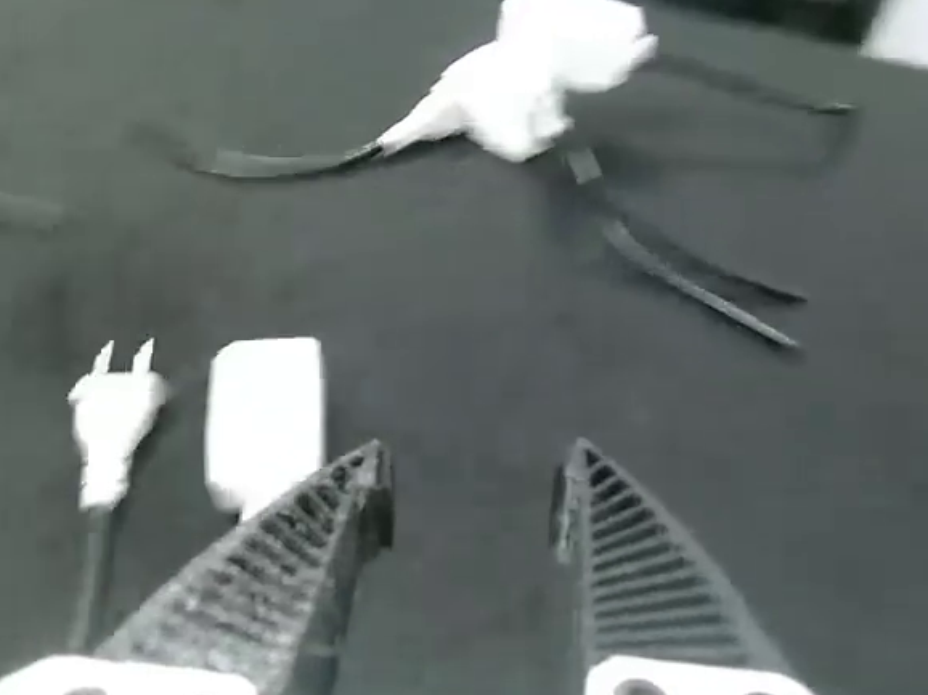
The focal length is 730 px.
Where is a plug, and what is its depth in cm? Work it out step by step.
Location: (111, 418)
Endpoints: (72, 429), (155, 420)
Apparent size = √((155 − 72)² + (429 − 420)²) = 83 px
True size ≈ 2.5 cm
Depth = focal length × true size ÷ apparent size = 730 × 2.5 ÷ 83 = 22.0 cm
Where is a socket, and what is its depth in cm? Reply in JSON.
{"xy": [265, 418], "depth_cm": 21.0}
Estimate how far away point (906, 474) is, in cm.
21.7
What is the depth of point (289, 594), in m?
0.093
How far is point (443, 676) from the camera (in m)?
0.184
